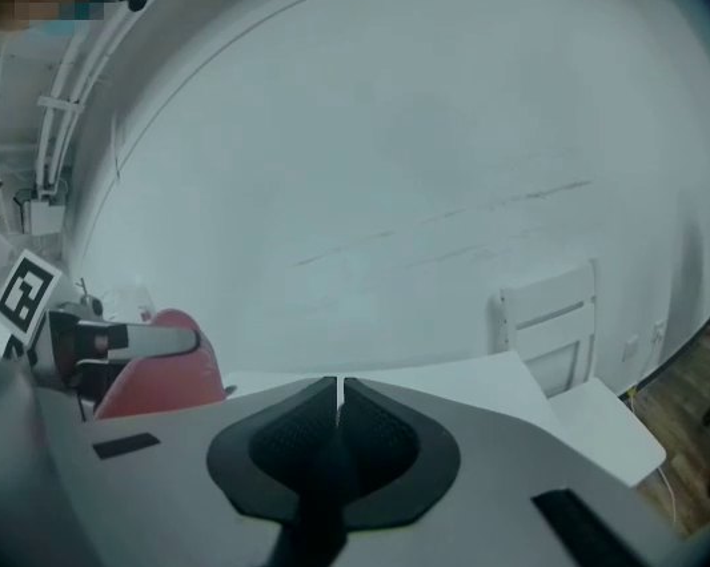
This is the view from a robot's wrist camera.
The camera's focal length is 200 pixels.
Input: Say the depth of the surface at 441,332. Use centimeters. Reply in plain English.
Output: The distance between the lens and the surface at 441,332 is 58.3 centimeters.
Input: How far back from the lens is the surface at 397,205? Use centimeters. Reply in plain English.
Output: Relative to the camera, the surface at 397,205 sits at a depth of 52.9 centimeters.
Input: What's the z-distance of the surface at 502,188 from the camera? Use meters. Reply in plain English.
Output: The distance between the lens and the surface at 502,188 is 0.455 meters.
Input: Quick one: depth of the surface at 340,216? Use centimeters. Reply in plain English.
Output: Looking through the camera, the surface at 340,216 is about 56.7 centimeters away.
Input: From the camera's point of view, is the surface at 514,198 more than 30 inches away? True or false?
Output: False
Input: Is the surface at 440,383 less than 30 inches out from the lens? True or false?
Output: True
